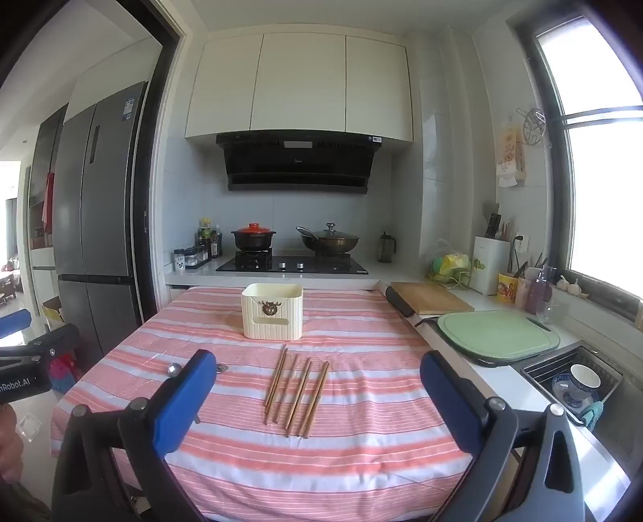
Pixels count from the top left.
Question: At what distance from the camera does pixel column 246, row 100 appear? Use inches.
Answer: 41 inches

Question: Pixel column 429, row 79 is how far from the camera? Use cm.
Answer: 94 centimeters

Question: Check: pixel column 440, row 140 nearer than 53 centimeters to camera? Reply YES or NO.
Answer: NO

